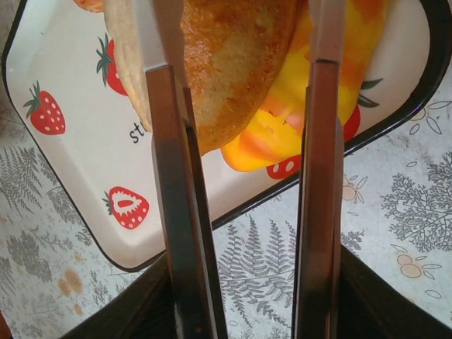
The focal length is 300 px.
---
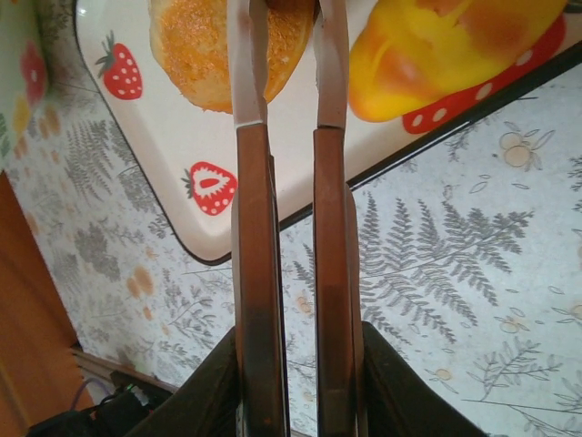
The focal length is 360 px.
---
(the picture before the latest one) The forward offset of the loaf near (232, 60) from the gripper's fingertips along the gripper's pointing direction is 6.2 centimeters.
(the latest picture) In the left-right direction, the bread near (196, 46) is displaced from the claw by 3.8 centimeters to the left.
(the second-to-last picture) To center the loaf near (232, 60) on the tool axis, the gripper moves 1.0 centimeters to the left and 5.0 centimeters up.
